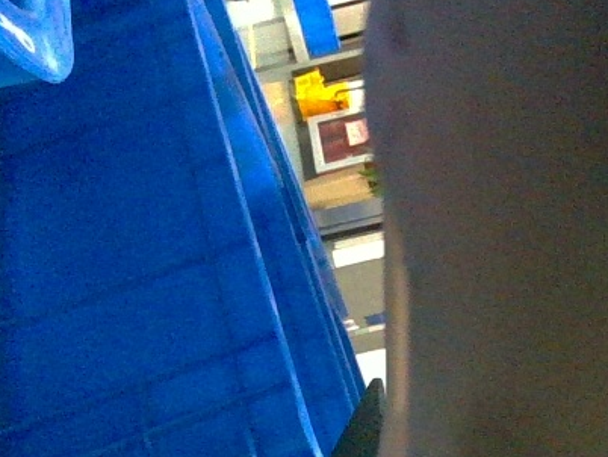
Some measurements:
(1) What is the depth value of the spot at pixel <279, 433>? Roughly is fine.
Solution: 12 inches.
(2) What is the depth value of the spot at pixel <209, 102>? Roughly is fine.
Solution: 18 inches.
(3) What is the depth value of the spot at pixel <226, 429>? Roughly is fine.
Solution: 12 inches.
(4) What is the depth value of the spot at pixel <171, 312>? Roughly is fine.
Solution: 14 inches.
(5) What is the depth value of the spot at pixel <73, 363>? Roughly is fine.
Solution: 14 inches.
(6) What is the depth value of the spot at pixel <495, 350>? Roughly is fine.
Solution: 2 inches.
